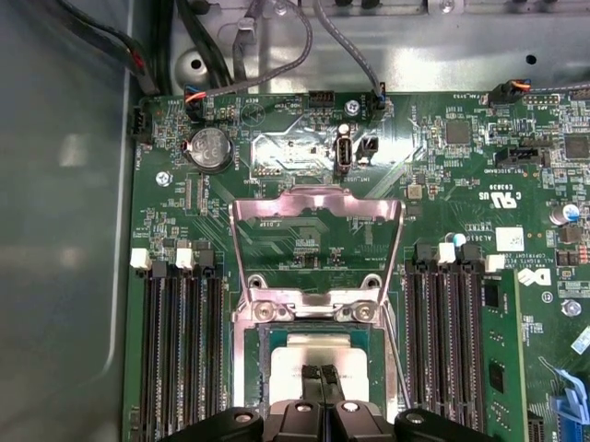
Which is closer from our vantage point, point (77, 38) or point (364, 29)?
point (77, 38)

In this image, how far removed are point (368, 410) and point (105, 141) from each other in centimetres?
15.3

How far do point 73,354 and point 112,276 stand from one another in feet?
0.127

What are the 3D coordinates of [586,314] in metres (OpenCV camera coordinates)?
(0.137, 0.042, 0.170)

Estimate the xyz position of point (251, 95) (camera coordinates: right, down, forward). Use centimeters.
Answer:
(-2.2, -6.7, 18.7)

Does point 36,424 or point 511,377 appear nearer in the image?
point 36,424

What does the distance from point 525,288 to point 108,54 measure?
216 millimetres

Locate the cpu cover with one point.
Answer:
(317,197)

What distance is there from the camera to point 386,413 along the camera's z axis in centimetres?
16.6

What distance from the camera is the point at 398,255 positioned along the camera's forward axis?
17.5 centimetres

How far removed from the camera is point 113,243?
0.171 metres

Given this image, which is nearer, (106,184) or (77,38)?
(77,38)

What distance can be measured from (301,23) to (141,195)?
13.0 centimetres

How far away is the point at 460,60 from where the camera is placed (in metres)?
0.199

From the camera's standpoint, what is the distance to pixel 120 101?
177 millimetres

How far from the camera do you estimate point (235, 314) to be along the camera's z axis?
0.172 meters

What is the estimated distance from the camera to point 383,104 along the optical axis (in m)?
0.167

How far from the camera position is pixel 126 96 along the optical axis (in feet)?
0.595
